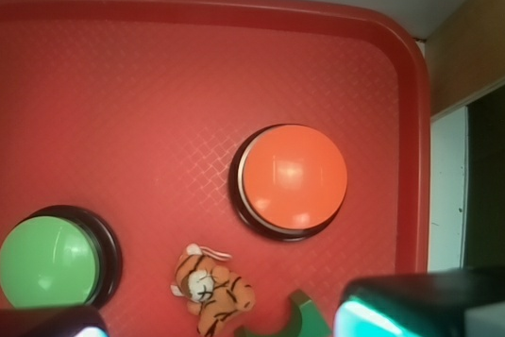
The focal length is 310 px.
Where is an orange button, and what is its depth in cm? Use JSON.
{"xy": [295, 178], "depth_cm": 20.2}
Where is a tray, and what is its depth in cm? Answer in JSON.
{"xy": [176, 88], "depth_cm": 24.8}
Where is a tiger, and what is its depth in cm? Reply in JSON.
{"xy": [211, 289], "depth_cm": 21.0}
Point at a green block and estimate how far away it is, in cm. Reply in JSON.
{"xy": [281, 335], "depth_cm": 22.6}
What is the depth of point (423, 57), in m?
0.247
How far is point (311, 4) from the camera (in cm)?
24.5
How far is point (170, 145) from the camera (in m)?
0.244
